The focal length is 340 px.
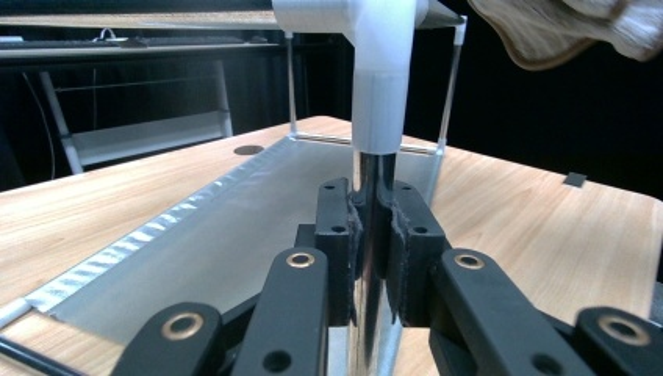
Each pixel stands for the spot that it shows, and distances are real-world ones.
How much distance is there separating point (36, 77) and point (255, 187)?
150.4cm

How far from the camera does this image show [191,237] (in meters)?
0.336

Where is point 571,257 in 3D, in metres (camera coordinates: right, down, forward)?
(0.218, 0.063, 0.308)

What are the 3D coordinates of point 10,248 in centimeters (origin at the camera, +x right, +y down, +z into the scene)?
(-30.3, 5.6, 31.7)

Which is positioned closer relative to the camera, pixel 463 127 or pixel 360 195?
pixel 360 195

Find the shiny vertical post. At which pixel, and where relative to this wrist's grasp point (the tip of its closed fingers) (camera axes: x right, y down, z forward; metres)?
[374,235], offset (0.002, 0.005, -0.021)

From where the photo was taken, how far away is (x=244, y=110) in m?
2.112

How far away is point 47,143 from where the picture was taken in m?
1.467

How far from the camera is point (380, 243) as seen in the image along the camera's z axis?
9.4 centimetres

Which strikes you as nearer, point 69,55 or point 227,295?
point 227,295

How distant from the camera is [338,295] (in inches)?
3.27

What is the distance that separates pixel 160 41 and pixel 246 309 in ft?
5.336

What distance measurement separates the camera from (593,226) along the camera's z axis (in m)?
0.356

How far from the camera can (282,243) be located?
328 mm

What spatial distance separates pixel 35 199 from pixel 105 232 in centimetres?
14.4

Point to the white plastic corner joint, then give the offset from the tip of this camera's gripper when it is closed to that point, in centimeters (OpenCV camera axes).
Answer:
(379, 71), offset (0.1, -3.5, -3.5)

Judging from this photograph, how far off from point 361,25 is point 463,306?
0.203 ft

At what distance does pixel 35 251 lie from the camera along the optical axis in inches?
12.37
